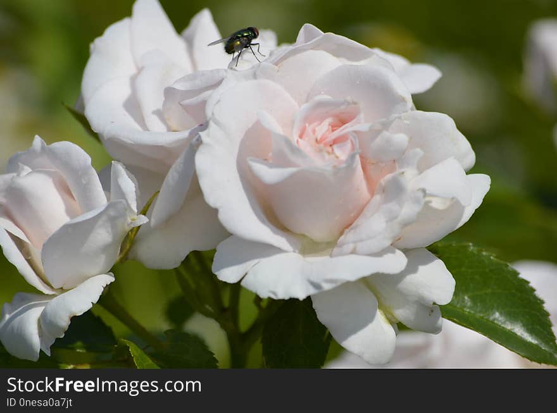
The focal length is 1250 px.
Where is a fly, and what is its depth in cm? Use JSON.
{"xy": [240, 42], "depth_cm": 28.2}
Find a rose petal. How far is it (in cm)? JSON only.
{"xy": [297, 269], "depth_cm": 23.7}
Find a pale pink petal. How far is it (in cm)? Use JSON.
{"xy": [242, 146], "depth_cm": 24.9}
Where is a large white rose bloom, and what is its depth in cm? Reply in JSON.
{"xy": [337, 186], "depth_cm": 24.3}
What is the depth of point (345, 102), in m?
0.25
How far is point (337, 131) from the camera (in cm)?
24.8
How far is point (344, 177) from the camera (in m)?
0.24
